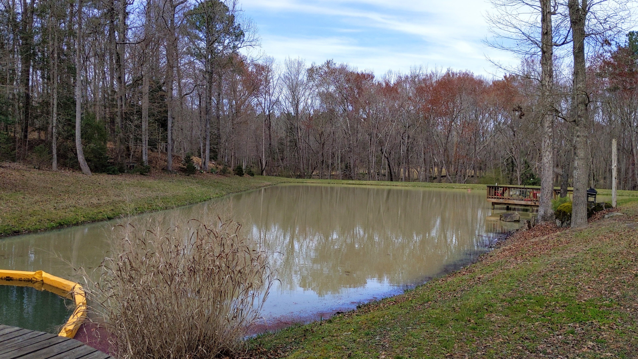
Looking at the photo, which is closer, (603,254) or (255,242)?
(255,242)

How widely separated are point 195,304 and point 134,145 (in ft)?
87.8

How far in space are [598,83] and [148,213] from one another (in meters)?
31.0

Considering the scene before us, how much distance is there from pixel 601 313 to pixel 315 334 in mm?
3410

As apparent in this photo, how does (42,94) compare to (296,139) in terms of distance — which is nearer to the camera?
(42,94)

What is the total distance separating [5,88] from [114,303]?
1843 cm

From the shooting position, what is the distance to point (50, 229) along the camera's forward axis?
11766 mm

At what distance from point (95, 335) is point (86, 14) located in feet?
68.5

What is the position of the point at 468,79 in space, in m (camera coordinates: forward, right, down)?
(46.56, 17.54, -11.65)

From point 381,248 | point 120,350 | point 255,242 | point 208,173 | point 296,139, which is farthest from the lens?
point 296,139

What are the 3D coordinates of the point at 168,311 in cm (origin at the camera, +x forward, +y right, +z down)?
(411, -156, 136)

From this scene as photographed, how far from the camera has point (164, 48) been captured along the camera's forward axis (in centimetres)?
2848

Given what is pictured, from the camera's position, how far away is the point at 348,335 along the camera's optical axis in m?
4.75

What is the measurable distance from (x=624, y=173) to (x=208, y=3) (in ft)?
142

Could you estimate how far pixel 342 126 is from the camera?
51938 millimetres

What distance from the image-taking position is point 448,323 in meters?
4.83

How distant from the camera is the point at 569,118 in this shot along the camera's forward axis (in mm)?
14148

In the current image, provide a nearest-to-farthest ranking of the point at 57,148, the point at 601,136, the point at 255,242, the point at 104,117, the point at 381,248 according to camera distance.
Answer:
1. the point at 255,242
2. the point at 381,248
3. the point at 57,148
4. the point at 104,117
5. the point at 601,136

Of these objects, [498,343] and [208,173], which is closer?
[498,343]

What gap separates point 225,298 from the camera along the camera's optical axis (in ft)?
15.0

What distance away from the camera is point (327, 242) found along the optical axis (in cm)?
1213

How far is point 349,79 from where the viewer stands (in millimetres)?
50125

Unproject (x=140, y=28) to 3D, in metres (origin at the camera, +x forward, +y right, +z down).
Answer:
(27.45, -12.30, -10.43)
